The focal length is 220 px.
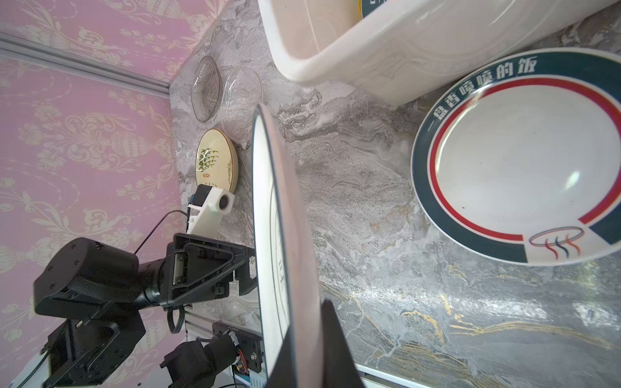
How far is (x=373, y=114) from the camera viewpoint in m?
0.305

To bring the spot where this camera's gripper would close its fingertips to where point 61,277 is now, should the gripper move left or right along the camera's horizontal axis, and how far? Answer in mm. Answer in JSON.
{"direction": "left", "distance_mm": 250}

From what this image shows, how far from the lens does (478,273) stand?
0.235 m

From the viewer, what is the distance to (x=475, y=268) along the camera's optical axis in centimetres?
23.7

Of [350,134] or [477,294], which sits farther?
[350,134]

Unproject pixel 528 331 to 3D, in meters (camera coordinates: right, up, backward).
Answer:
(0.210, -0.130, -0.212)

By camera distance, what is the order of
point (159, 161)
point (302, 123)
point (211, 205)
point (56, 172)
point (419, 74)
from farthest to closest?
1. point (159, 161)
2. point (56, 172)
3. point (302, 123)
4. point (211, 205)
5. point (419, 74)

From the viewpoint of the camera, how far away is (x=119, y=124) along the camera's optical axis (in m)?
0.693

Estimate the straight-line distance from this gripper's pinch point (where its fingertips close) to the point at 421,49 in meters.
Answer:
0.180

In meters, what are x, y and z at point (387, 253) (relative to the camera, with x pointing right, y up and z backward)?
(0.102, -0.082, -0.297)

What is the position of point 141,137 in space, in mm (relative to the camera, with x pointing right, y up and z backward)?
(-576, 162, -733)

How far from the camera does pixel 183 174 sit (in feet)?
2.310

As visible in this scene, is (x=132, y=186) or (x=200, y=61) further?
(x=132, y=186)

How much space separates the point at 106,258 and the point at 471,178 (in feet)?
1.329

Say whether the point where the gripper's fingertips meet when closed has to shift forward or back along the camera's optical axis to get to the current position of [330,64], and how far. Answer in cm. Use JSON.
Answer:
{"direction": "forward", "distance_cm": 4.2}

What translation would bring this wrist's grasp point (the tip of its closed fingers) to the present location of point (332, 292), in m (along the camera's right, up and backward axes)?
(0.033, -0.107, -0.261)

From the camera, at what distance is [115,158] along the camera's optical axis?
671 mm

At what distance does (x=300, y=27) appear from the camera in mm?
184

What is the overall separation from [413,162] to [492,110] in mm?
87

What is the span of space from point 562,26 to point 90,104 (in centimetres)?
99.5

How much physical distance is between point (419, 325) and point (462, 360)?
0.160ft

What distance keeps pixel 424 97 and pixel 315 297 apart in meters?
0.273

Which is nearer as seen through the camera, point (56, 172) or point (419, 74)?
point (419, 74)

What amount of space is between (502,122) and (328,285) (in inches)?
11.88

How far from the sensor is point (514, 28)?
0.168 metres

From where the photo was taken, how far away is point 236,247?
0.231 m

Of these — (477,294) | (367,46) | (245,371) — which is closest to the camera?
(367,46)
